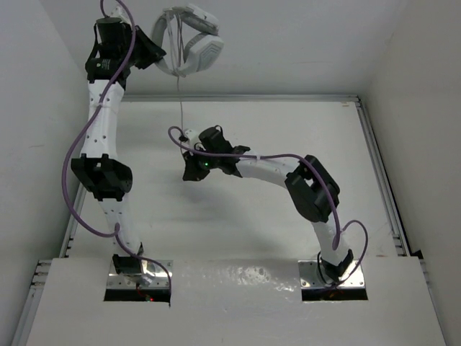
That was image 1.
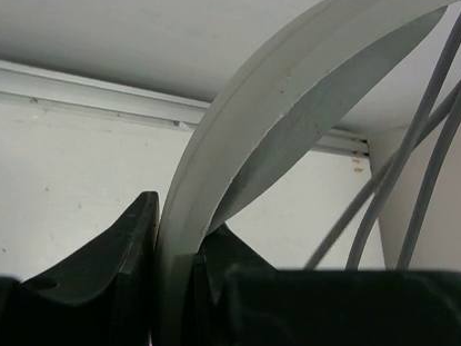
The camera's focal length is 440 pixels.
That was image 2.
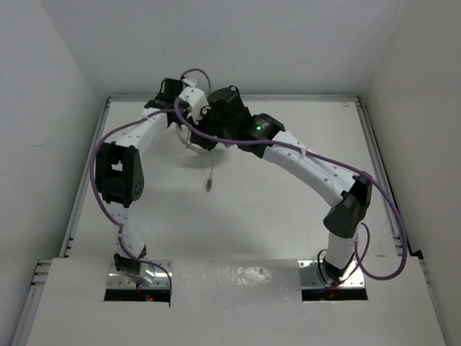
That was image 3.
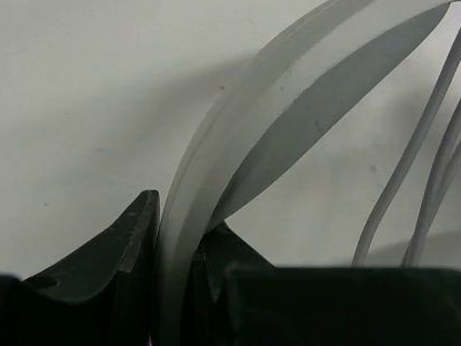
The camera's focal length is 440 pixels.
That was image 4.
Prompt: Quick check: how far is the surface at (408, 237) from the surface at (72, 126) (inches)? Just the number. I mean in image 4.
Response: 8.7

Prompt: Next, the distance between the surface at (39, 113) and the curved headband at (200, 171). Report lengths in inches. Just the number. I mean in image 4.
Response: 9.0

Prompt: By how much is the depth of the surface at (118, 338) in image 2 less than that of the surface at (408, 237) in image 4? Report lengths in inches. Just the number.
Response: 7.9

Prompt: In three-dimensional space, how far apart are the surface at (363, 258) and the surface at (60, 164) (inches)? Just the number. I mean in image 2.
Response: 24.4

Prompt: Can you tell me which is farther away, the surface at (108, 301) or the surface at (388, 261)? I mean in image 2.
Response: surface at (388, 261)

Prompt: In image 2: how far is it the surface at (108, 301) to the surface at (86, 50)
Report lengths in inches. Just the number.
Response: 20.7

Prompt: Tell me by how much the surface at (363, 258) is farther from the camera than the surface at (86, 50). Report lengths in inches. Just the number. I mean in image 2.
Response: 13.7

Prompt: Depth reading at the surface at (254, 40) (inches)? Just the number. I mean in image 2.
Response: 21.8

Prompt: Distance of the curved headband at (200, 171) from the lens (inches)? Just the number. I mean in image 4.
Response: 3.7

